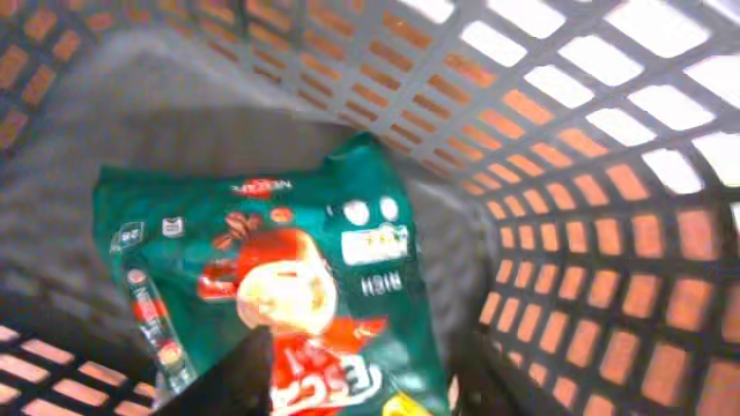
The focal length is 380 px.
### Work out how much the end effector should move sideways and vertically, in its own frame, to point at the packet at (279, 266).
46 mm left; 37 mm down

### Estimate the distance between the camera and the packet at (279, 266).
193 mm

